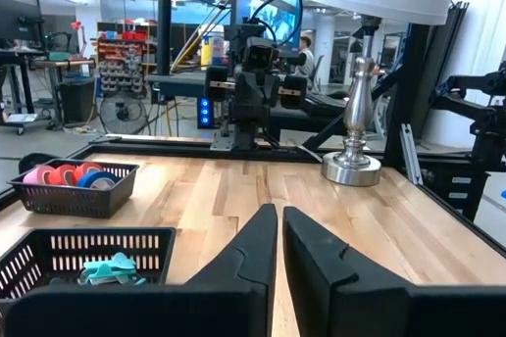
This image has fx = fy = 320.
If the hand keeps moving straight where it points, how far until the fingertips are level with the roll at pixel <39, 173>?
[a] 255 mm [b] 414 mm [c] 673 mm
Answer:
[a]
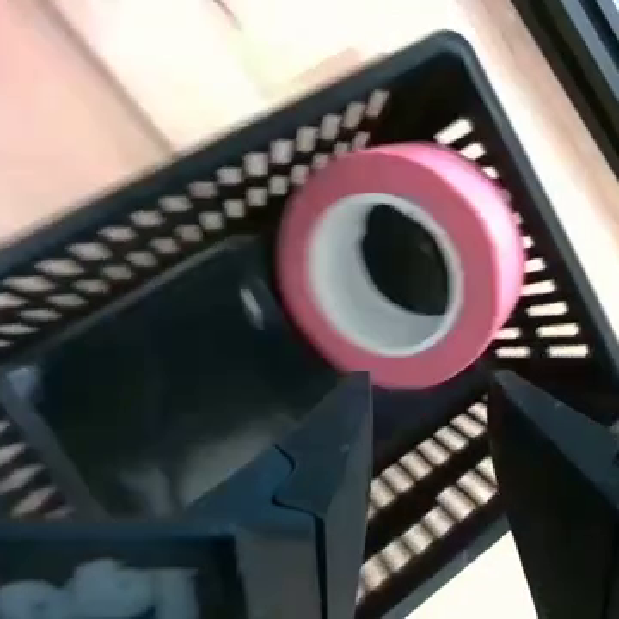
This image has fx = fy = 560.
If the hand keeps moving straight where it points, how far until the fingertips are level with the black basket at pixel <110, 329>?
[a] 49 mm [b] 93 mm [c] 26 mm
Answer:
[a]
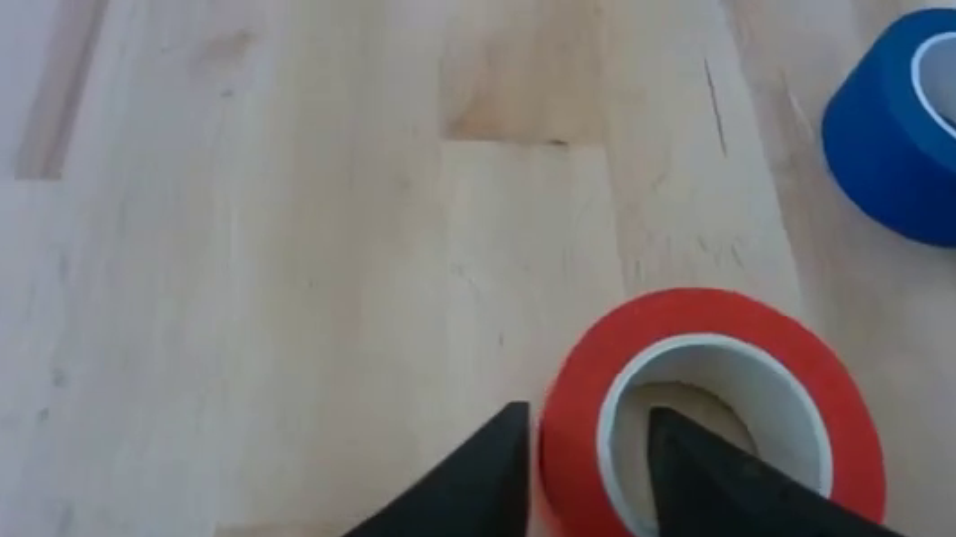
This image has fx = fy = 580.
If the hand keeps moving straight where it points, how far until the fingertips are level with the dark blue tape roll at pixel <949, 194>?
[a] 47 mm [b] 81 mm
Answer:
[a]
